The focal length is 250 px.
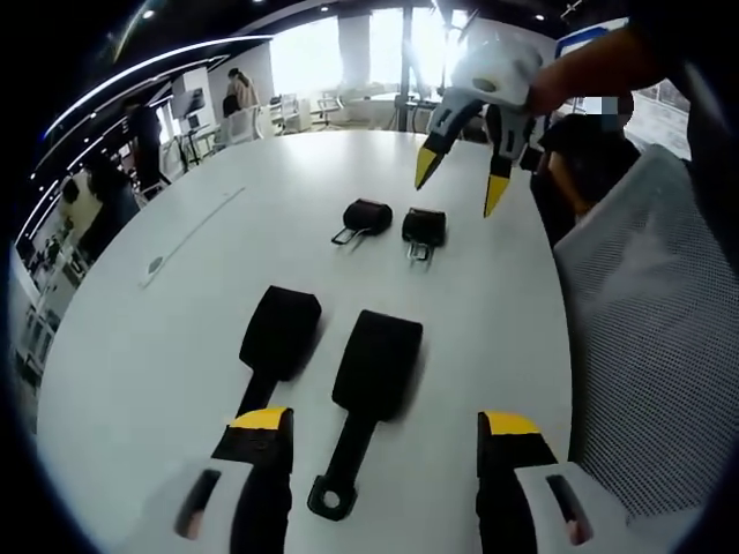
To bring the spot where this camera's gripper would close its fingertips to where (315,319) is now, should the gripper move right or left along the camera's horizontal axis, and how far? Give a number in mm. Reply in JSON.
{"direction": "left", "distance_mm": 57}

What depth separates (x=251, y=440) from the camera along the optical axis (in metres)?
0.07

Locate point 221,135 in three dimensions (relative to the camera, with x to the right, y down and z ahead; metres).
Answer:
(-1.957, -1.938, 2.032)

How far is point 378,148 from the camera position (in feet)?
1.68

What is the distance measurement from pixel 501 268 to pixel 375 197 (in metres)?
0.20

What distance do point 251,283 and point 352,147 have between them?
458 mm

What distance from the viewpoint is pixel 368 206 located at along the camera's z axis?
0.923 ft

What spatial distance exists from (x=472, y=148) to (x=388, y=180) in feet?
1.18

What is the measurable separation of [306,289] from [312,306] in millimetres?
48

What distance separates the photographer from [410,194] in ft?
1.15

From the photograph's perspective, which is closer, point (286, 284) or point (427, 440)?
point (427, 440)

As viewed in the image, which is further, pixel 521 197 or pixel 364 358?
pixel 521 197

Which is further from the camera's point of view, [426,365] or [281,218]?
[281,218]

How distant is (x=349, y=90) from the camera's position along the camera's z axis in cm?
311.6

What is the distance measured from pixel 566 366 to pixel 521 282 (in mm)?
104

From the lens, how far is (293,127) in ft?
10.92

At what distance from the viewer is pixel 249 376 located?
173 mm

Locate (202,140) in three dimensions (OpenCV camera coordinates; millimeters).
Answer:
(-2427, -2093, 2148)

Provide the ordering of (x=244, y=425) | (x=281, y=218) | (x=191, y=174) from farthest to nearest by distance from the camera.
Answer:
(x=191, y=174) → (x=281, y=218) → (x=244, y=425)

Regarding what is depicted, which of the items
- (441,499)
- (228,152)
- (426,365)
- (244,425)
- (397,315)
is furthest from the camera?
(228,152)

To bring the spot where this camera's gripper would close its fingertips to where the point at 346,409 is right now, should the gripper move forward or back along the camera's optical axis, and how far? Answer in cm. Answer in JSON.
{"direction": "forward", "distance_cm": 2.7}

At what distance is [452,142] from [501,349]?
21.3 cm

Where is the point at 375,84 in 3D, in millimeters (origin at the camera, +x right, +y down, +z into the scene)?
(-92, -3504, 2976)

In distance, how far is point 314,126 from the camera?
3.41m

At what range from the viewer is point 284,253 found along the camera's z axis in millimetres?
264

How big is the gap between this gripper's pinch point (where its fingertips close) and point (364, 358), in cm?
4.5

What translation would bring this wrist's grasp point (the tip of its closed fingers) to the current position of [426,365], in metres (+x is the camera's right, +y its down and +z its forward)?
(0.032, -0.003, 0.066)
